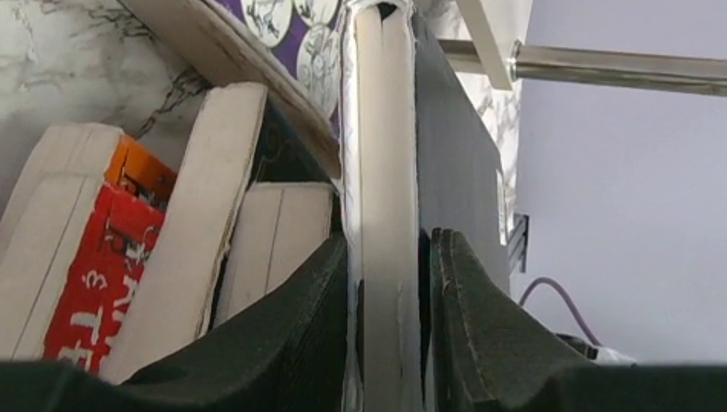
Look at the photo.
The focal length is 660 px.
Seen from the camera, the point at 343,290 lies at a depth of 13 cm.
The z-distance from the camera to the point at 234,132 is 17 cm.
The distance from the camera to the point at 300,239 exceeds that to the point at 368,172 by 2 cm.
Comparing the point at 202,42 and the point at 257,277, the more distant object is the point at 202,42.
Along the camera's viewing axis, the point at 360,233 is 14 cm out.
